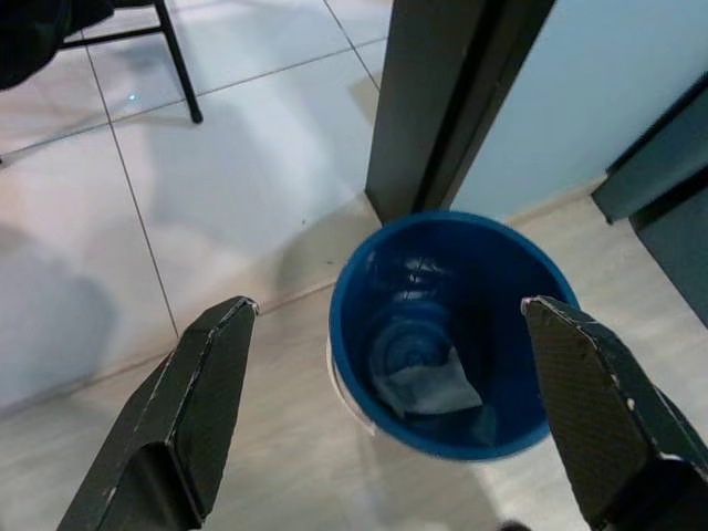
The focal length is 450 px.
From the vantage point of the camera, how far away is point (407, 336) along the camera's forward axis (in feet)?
2.652

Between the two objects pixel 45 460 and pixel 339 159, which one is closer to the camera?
pixel 45 460

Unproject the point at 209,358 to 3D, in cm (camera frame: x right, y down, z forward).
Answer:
(-2.6, 1.7, 7.9)

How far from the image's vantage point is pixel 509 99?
0.469 m

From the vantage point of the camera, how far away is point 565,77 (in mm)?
480

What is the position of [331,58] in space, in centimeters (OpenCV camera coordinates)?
(-6.1, -48.8, 104.9)

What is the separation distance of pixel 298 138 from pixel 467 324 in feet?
1.718

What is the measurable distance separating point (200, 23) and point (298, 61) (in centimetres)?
26.2

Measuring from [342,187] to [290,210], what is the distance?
0.119m

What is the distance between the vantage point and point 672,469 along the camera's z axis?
6.4cm

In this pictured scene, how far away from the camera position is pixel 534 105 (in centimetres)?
50.6

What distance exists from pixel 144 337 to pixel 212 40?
27.89 inches

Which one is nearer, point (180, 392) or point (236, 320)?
point (180, 392)

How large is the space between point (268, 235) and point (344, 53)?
49.6 cm

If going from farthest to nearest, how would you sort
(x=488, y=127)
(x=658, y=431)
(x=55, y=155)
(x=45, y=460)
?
(x=55, y=155), (x=45, y=460), (x=488, y=127), (x=658, y=431)

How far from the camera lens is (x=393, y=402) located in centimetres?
74.3

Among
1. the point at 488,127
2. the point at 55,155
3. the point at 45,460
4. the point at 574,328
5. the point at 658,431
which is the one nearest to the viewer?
the point at 658,431

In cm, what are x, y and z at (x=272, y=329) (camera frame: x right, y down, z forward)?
(-15.4, 11.6, 81.5)

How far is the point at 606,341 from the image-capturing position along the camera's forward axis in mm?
81

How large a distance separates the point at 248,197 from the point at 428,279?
1.337 ft

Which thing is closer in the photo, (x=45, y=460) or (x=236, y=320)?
(x=236, y=320)

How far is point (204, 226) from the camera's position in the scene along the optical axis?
2.874ft

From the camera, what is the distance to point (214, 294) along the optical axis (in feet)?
2.719
